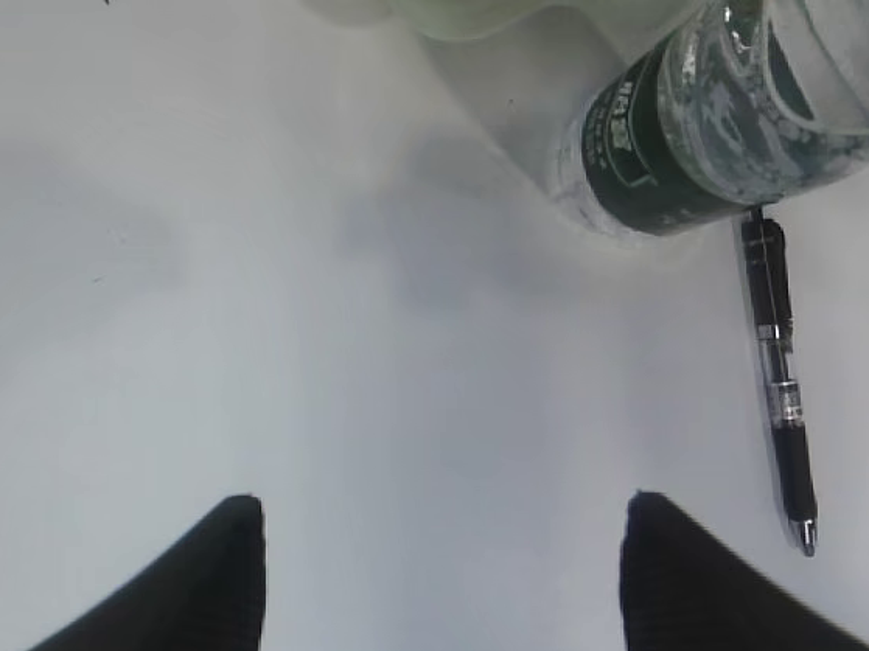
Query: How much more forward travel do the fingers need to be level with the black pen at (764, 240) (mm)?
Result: about 201 millimetres
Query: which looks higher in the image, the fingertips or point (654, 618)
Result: the fingertips
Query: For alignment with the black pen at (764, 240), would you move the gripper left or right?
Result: right
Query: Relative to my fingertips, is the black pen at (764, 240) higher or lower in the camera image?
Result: higher
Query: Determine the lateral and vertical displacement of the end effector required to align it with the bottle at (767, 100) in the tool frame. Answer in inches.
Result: right 3.0 inches / up 2.4 inches
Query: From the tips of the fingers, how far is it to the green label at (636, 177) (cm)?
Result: about 16.1 centimetres
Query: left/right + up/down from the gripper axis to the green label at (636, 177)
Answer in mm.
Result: right 62 millimetres / up 36 millimetres
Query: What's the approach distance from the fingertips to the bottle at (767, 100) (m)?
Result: about 0.092 metres
